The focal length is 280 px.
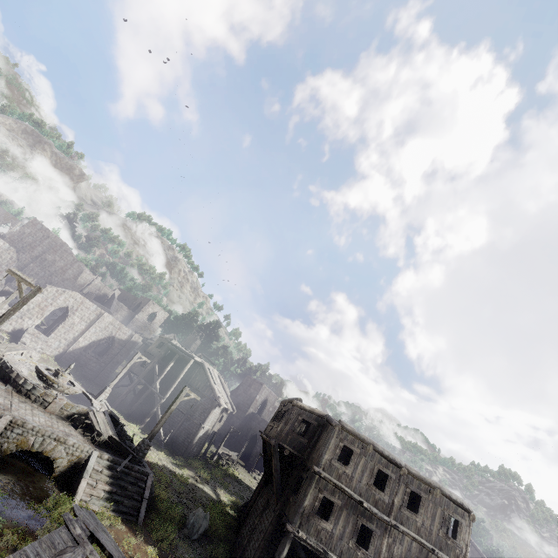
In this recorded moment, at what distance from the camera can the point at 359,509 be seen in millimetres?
14992

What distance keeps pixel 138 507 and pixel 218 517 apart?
768cm

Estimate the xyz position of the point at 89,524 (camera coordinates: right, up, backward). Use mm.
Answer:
(-4662, -6034, -6859)

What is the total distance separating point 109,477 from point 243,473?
28484 mm

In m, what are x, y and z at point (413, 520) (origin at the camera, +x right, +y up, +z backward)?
(7.37, -13.23, -15.26)

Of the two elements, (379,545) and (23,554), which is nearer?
(23,554)

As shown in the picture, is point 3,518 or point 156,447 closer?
point 3,518

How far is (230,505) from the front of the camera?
2520cm

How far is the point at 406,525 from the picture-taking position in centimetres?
1510

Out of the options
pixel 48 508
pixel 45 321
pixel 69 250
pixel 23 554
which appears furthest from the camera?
pixel 69 250

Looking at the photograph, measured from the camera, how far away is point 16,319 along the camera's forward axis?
31281mm

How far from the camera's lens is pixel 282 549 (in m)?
13.5

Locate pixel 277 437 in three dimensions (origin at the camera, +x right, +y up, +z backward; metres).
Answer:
(-0.08, -10.01, -17.64)

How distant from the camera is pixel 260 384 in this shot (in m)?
47.3

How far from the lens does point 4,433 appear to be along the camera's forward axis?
38.8 feet

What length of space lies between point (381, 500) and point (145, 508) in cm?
1276

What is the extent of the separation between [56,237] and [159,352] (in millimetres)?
31684

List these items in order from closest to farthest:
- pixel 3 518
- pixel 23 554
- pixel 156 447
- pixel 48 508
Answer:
1. pixel 23 554
2. pixel 3 518
3. pixel 48 508
4. pixel 156 447

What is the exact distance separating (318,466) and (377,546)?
15.2ft

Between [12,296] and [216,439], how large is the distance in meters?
33.3

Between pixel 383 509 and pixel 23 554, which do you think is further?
pixel 383 509

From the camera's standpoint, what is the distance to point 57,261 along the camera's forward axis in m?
49.2

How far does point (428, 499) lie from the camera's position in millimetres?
15852
